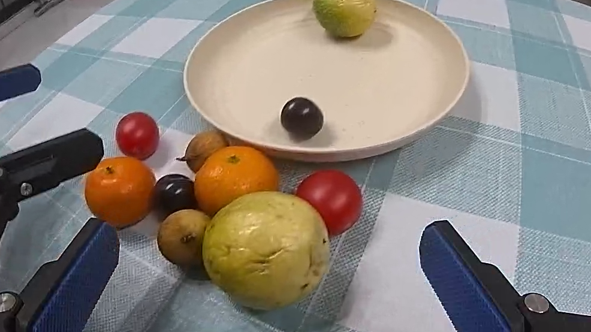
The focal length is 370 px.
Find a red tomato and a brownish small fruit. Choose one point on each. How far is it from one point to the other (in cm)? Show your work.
Red tomato: pixel (329, 191), depth ≈ 15.9 cm
Brownish small fruit: pixel (183, 229), depth ≈ 15.6 cm
Difference in the image plane ≈ 6.7 cm
Depth difference = 15.9 − 15.6 = 0.3 cm
Total distance = √(difference in the image plane² + depth difference²) = √(6.7² + 0.3²) = 6.7 cm
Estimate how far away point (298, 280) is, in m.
0.124
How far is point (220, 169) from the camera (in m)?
0.169
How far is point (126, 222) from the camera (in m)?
0.181
